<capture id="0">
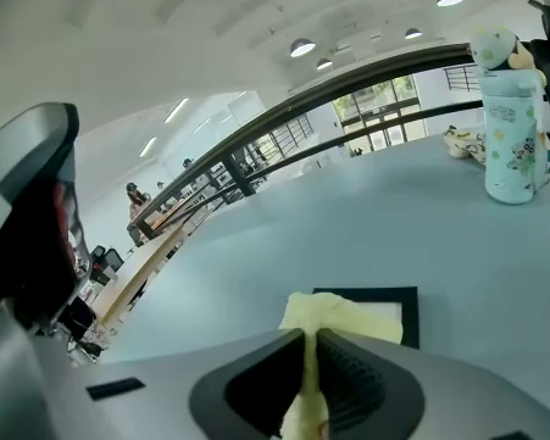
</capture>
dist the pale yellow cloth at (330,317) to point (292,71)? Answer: approx. 7436 mm
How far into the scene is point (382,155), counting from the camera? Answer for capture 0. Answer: approx. 444 mm
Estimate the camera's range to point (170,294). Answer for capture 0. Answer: approx. 423 mm
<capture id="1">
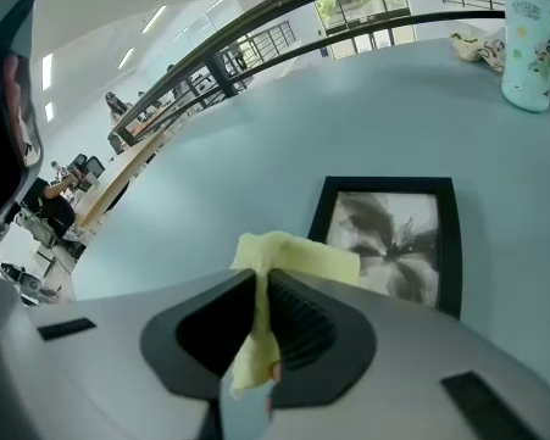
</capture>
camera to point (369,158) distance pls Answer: approx. 174 mm
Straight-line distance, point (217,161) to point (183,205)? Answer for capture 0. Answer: approx. 1618 mm
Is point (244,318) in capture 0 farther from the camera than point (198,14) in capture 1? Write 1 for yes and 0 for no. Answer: 0
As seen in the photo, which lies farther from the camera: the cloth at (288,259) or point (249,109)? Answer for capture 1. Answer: point (249,109)
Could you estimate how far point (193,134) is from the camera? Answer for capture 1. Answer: approx. 502 mm
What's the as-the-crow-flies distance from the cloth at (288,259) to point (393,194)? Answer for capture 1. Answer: approx. 104 mm
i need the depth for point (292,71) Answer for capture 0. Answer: approx. 5396 mm
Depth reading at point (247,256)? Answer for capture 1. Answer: approx. 117 mm
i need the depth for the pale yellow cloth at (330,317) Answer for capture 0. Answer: approx. 100 mm
